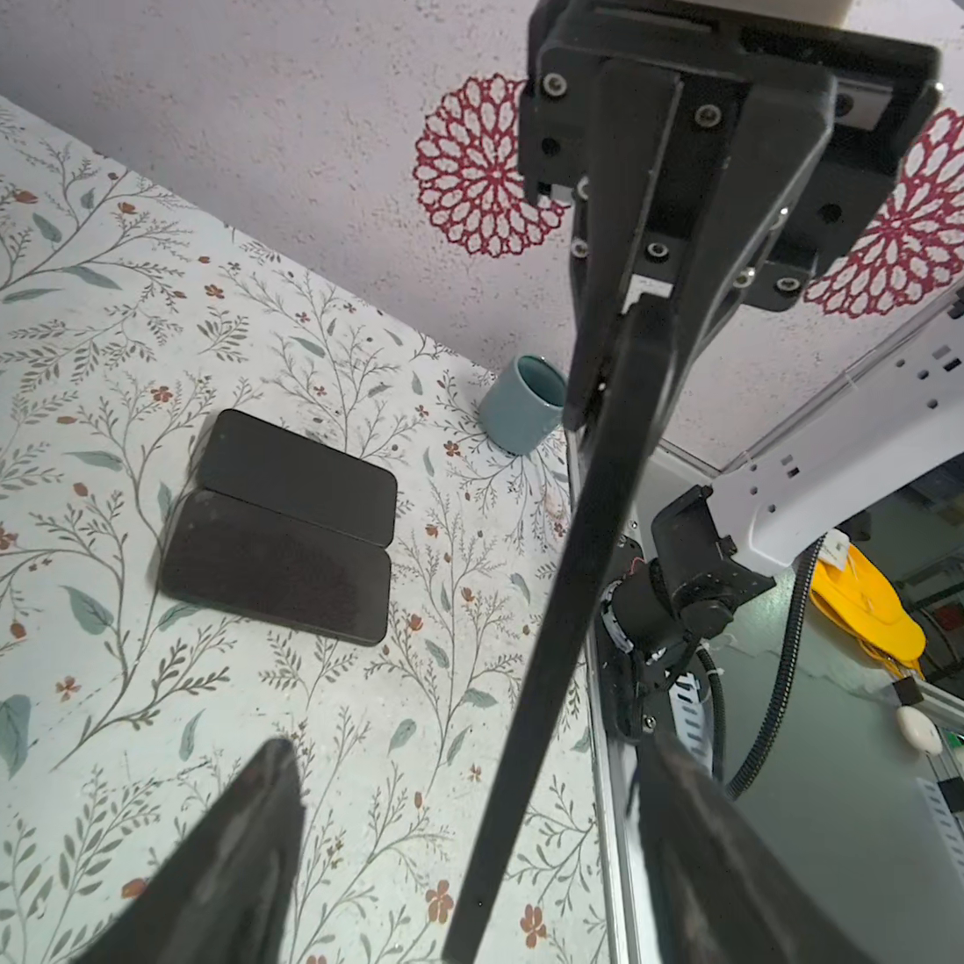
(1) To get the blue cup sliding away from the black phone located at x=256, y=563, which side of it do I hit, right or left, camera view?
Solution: left
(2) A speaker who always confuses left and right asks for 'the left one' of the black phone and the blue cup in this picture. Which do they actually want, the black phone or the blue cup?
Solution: the blue cup
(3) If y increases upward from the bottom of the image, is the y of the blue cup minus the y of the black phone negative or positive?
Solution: positive
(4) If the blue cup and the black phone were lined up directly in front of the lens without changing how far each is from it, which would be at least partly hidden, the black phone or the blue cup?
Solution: the blue cup
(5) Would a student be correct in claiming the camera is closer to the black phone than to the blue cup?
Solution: yes
